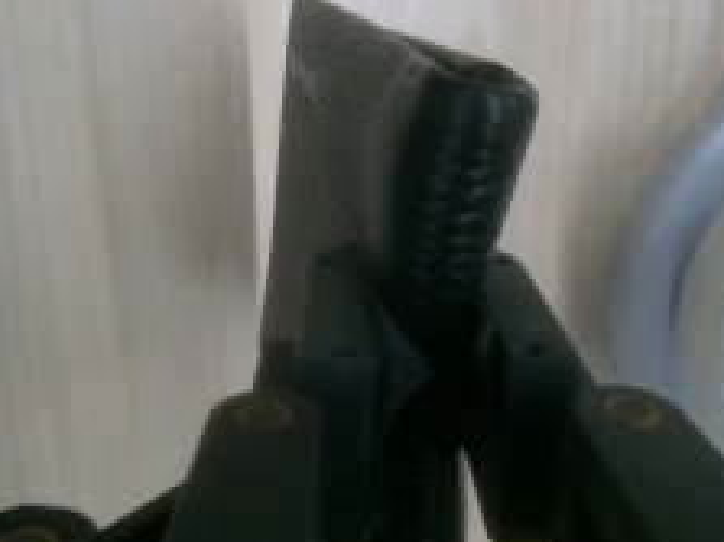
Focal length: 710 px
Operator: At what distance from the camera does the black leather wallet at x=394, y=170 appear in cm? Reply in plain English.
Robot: The black leather wallet at x=394, y=170 appears at a camera distance of 8.4 centimeters.
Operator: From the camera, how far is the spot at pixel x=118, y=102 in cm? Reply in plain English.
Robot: Looking through the camera, the spot at pixel x=118, y=102 is about 20.5 centimeters away.
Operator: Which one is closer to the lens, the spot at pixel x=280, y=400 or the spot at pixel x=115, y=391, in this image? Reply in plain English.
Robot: From the camera's viewpoint, the closer of the spot at pixel x=280, y=400 and the spot at pixel x=115, y=391 is the spot at pixel x=280, y=400.
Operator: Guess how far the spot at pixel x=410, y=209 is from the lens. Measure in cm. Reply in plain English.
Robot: The spot at pixel x=410, y=209 sits 8.3 centimeters from the camera.
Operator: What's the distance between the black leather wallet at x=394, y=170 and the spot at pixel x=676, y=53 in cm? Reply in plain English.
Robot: The black leather wallet at x=394, y=170 and the spot at pixel x=676, y=53 are 20.8 centimeters apart.
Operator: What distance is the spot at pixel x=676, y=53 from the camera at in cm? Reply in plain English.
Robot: Looking through the camera, the spot at pixel x=676, y=53 is about 25.0 centimeters away.
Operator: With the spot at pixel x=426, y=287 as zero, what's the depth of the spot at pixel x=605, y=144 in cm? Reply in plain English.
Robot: Compared with the spot at pixel x=426, y=287, the spot at pixel x=605, y=144 is farther from the lens by 16.8 centimeters.
